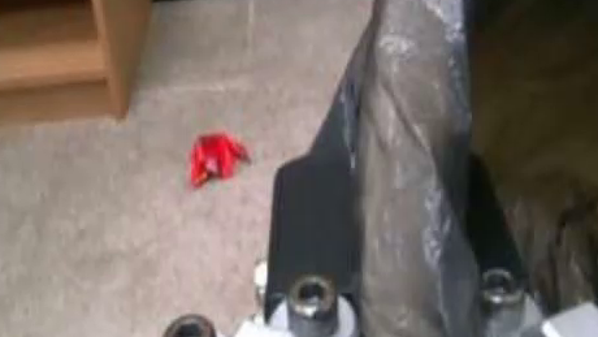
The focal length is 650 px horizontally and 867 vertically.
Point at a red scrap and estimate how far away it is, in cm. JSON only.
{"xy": [213, 156], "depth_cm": 91.5}
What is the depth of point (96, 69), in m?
1.00
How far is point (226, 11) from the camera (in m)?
1.26
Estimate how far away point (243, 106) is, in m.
1.04
